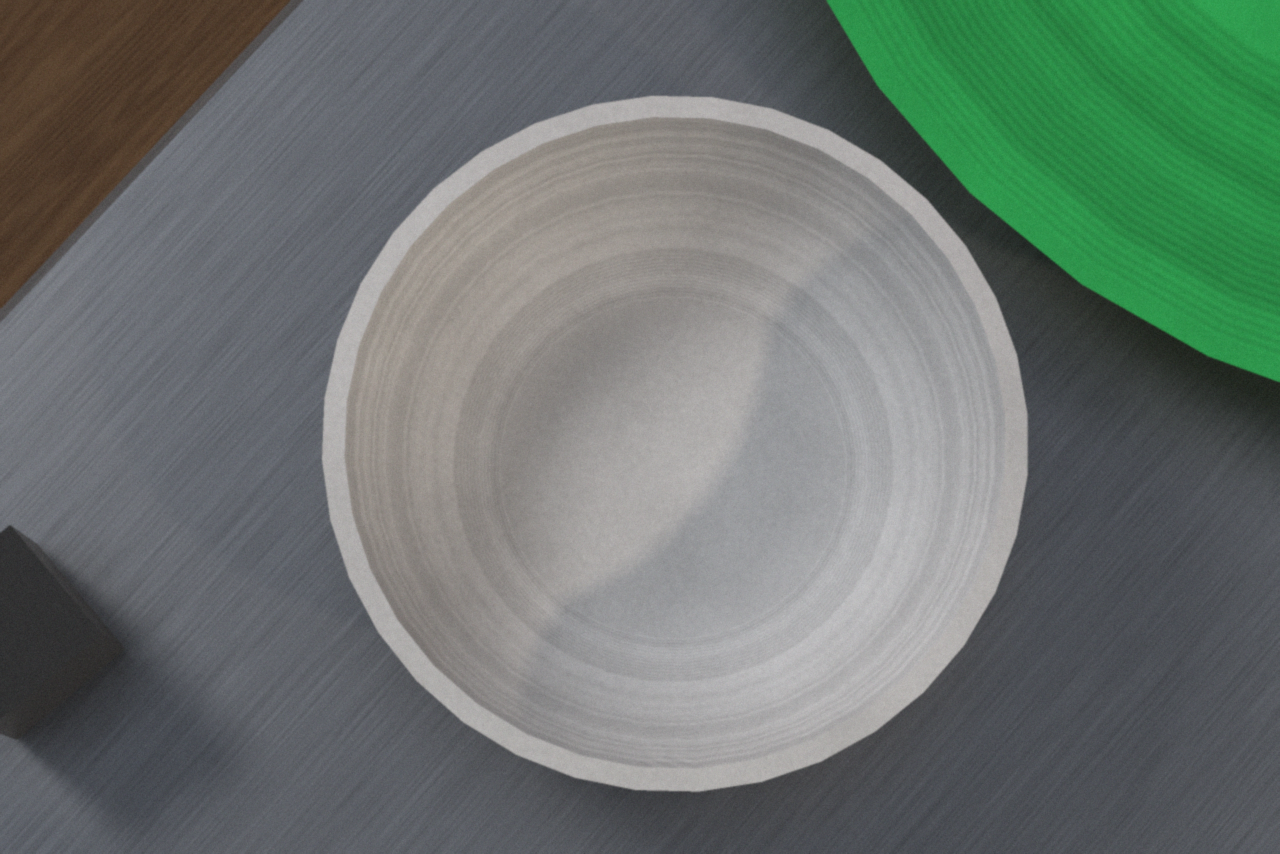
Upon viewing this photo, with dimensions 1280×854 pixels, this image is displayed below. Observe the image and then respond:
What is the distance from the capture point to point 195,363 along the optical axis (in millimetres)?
444

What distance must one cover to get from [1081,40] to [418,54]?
0.096m

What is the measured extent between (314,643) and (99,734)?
3.3cm

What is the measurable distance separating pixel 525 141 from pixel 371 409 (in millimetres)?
42

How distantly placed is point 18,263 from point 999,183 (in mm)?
1022

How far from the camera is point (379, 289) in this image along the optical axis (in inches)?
16.38

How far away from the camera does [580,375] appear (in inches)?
17.29

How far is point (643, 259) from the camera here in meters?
0.439

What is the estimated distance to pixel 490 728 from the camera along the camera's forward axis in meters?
0.406

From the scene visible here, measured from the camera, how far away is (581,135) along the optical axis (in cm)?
42.1

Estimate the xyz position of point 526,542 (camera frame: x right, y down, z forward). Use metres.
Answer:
(-0.016, 0.016, 0.435)

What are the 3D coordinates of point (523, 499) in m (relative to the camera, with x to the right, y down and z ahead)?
(-0.016, 0.010, 0.436)

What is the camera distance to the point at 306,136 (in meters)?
0.449

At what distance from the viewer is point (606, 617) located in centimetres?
43.3

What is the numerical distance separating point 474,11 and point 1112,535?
0.394ft

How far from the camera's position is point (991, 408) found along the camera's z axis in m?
0.417

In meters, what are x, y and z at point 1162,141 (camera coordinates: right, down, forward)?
(0.074, -0.040, 0.437)

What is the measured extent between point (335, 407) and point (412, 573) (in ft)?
0.084
